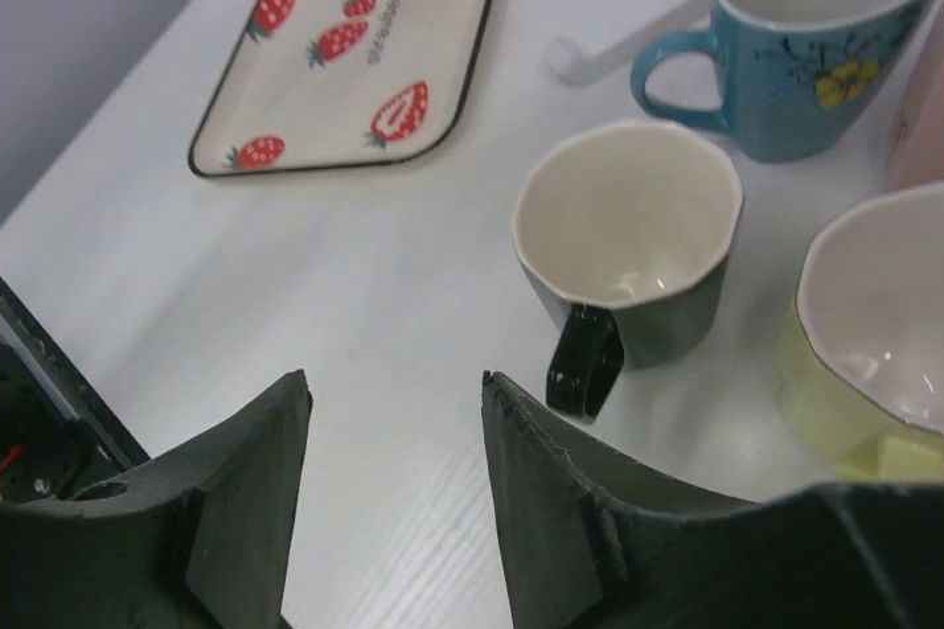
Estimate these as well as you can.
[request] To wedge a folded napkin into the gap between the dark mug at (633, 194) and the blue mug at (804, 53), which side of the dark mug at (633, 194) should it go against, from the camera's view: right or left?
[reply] right
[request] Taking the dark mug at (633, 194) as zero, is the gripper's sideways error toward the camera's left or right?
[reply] left
